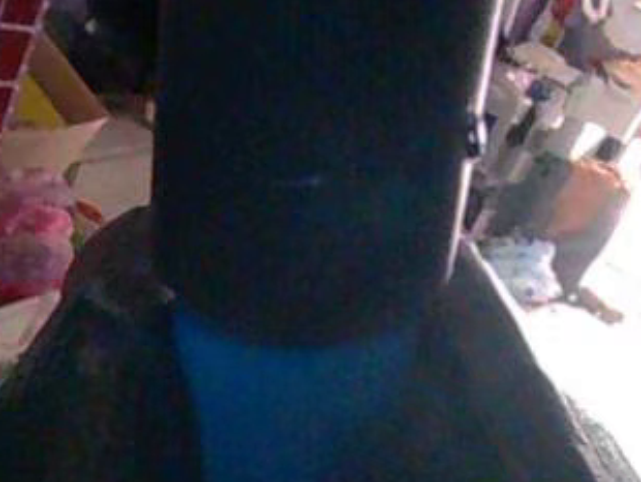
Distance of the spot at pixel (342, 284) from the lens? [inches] 2.5in.
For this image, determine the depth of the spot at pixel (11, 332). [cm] 95.8cm.
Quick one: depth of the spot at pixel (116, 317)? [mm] 64mm.
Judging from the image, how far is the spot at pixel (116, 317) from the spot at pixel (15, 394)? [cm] 0.9cm.
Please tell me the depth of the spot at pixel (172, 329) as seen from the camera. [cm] 6.5cm.
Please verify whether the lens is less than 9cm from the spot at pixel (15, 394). Yes.
